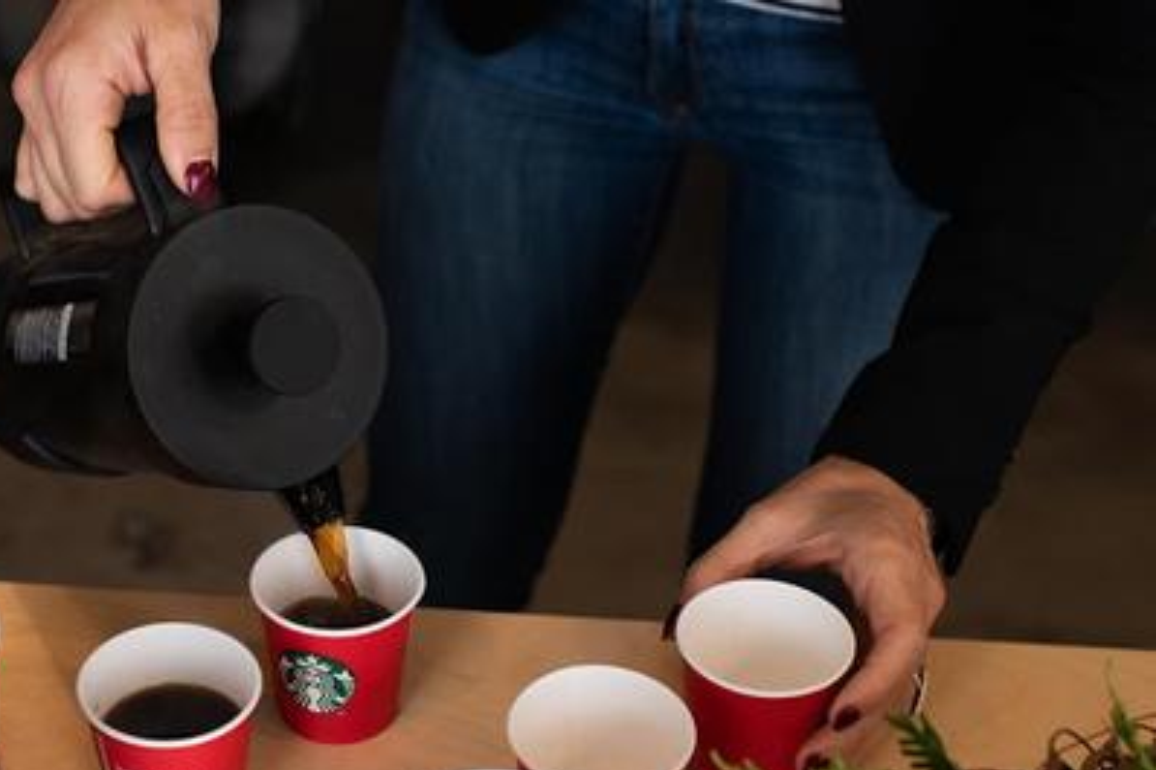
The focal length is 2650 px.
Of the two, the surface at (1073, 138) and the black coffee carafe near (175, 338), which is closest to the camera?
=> the black coffee carafe near (175, 338)
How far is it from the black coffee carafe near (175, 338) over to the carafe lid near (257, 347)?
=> about 33mm
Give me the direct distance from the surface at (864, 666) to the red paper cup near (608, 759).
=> about 102mm
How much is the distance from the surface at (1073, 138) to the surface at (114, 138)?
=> about 395mm
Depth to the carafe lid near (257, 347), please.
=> about 904mm
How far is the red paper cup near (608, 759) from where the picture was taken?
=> about 985mm
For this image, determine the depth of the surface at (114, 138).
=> about 1017mm
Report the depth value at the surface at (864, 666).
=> about 990mm
